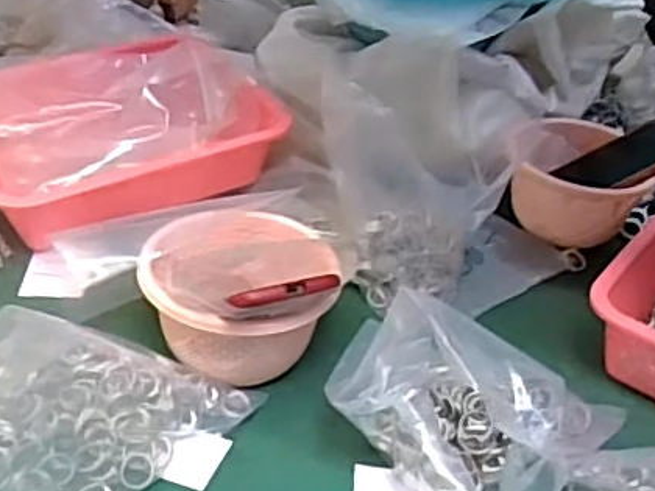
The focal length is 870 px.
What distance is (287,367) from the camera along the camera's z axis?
2.219 feet

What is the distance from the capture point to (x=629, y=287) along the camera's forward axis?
30.00 inches

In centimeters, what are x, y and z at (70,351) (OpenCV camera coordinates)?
(-19.1, 7.9, 65.0)

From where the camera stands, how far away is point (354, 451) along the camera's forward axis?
633mm

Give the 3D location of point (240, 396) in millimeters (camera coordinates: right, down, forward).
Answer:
(-65, 114, 655)

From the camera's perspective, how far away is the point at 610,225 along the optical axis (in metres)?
0.857

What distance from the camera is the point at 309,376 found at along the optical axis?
68.6 cm

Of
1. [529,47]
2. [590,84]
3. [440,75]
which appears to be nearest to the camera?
[440,75]

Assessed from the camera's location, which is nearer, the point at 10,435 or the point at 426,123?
the point at 10,435

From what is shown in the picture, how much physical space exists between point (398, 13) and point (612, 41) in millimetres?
377

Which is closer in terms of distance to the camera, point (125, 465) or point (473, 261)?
point (125, 465)

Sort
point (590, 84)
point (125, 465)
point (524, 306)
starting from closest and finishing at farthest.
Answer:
1. point (125, 465)
2. point (524, 306)
3. point (590, 84)

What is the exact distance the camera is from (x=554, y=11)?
0.992m

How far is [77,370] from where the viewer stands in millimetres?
639

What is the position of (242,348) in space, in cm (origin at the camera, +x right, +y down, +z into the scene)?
(-6.1, 7.4, 63.1)

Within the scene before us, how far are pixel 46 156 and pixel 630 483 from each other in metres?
0.584

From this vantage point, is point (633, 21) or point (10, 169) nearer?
point (10, 169)

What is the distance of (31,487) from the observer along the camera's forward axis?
0.565 metres

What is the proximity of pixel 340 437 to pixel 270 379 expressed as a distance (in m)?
0.072

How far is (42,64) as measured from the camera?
2.924 ft

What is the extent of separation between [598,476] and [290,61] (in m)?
0.545

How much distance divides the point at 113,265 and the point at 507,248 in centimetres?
40.9

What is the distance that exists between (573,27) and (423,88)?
0.256 m
